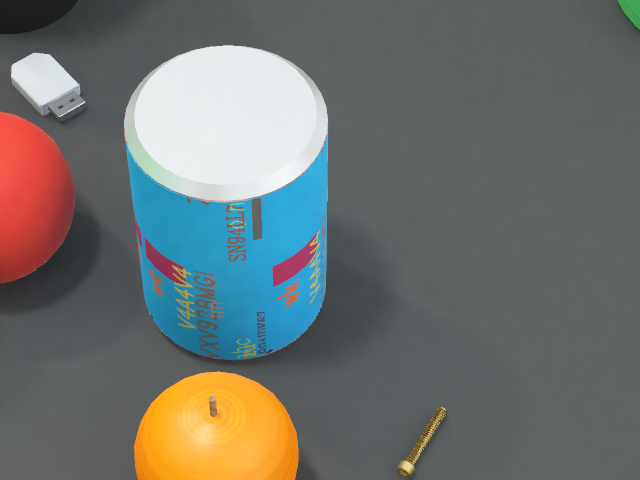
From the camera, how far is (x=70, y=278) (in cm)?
77.2

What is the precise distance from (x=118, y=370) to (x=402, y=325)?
0.12m

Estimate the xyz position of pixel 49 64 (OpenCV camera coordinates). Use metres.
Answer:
(-0.119, -0.078, 0.832)

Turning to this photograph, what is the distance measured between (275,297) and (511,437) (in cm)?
10.6

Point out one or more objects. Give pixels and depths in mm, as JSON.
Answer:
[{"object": "bolt", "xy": [421, 443], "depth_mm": 720}, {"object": "can", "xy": [230, 199], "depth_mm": 662}]

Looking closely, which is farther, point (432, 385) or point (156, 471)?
point (432, 385)

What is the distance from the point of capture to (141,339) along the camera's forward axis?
754 millimetres

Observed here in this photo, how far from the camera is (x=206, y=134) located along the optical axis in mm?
675

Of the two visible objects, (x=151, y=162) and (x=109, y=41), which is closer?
(x=151, y=162)

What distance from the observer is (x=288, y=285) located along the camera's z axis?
0.72 meters

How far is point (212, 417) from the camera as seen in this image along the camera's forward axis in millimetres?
667

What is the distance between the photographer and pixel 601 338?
0.76m

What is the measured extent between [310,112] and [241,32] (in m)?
0.18

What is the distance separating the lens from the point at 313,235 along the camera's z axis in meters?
0.71

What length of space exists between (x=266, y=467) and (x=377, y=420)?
77 mm

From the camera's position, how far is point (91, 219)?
790 millimetres

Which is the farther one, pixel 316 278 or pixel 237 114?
pixel 316 278

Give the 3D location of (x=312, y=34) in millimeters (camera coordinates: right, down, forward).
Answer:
(-3, -93, 854)
